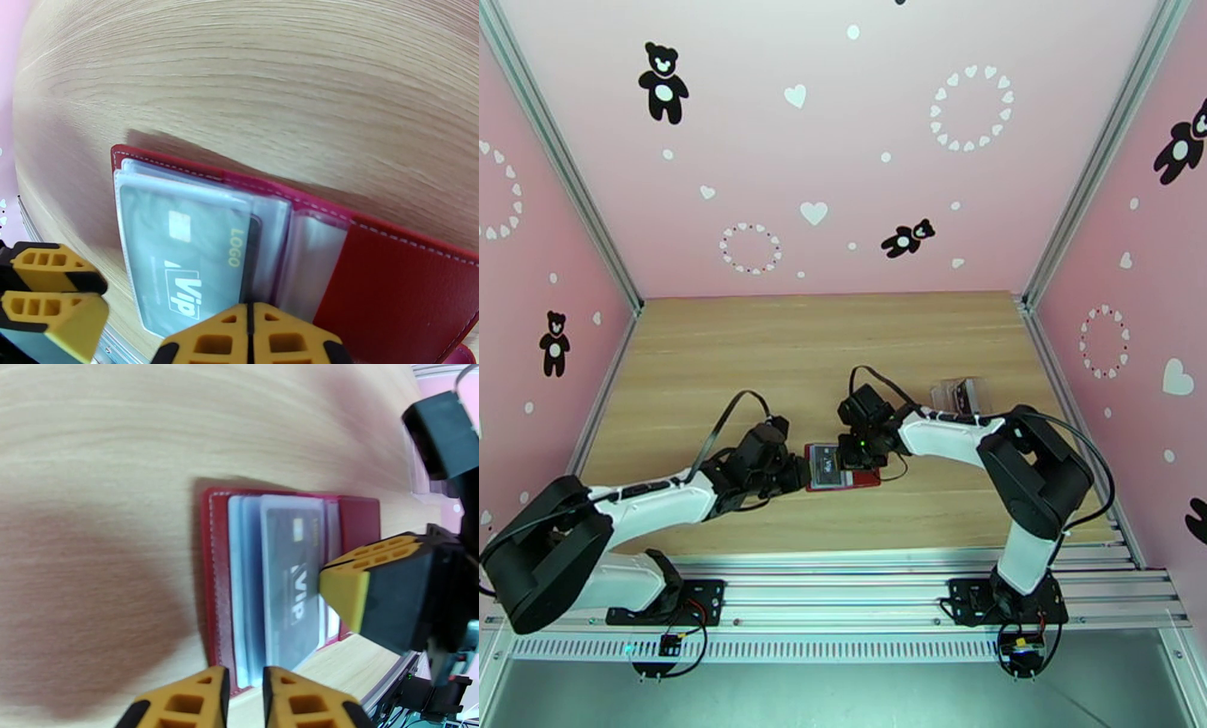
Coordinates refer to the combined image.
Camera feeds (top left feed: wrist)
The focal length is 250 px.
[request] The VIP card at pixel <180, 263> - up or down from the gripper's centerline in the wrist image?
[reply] Up.
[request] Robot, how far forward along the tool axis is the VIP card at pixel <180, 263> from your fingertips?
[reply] 1.1 cm.
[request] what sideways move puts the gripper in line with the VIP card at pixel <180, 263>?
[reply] Left by 2.9 cm.
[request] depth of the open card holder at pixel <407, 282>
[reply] 6.0 cm.
